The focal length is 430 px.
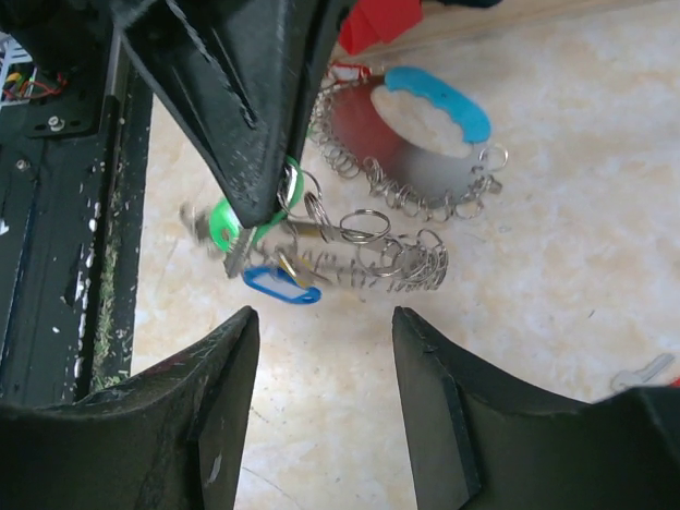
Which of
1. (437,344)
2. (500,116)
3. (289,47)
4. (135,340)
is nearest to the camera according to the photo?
(437,344)

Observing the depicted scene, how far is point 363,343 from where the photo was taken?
32.7 centimetres

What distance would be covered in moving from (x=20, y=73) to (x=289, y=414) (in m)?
0.447

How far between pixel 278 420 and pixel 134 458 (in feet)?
0.892

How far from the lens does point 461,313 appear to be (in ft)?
1.082

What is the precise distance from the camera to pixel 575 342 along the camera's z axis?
316mm

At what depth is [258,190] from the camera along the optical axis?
15.1 cm

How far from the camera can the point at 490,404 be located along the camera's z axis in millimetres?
68

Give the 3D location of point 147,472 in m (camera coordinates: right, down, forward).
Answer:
(-0.028, 0.031, 0.060)

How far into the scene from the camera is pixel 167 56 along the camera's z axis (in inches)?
5.95

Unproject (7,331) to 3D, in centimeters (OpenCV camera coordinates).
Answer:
(-27.2, 6.3, 34.4)

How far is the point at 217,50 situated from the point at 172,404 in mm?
120

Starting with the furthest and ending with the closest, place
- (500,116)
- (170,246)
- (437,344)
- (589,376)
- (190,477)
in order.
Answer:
1. (500,116)
2. (170,246)
3. (589,376)
4. (437,344)
5. (190,477)

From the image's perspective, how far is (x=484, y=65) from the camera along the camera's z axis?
0.414 m

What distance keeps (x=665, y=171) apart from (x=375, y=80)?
0.268 metres

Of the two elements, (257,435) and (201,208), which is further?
(201,208)

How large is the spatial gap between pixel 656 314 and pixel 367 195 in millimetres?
242

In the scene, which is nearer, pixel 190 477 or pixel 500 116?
pixel 190 477

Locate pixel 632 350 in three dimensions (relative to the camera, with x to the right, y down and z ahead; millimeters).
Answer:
(216, 70, 311)

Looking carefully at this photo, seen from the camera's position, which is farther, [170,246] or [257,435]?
[170,246]

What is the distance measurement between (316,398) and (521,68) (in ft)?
1.174

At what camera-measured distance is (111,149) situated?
0.419 meters

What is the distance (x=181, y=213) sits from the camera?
380 millimetres
